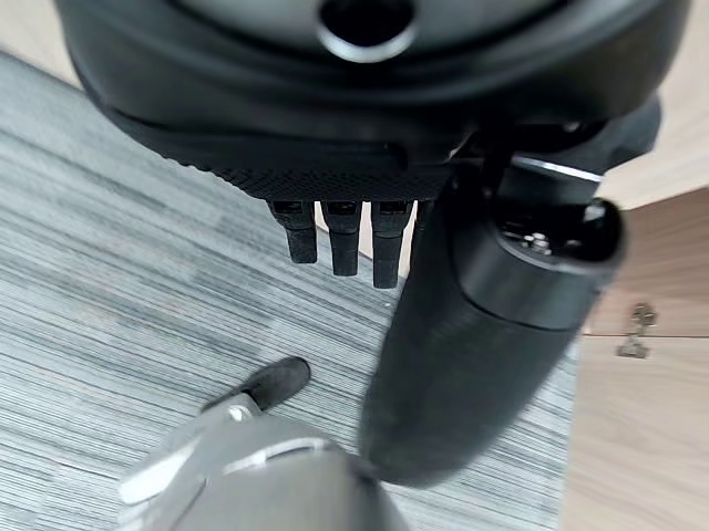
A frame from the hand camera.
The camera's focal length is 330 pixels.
more distant of the surface at column 657, row 467 / the surface at column 248, row 456	surface at column 657, row 467
the surface at column 445, row 297 to the surface at column 101, row 22 dist (cm)	6.3
more distant of the surface at column 445, row 297 / the surface at column 84, row 433	surface at column 84, row 433
further back: the surface at column 101, row 22 or the surface at column 160, row 304	surface at column 160, row 304
the surface at column 302, row 321 depth (cm)	55.6
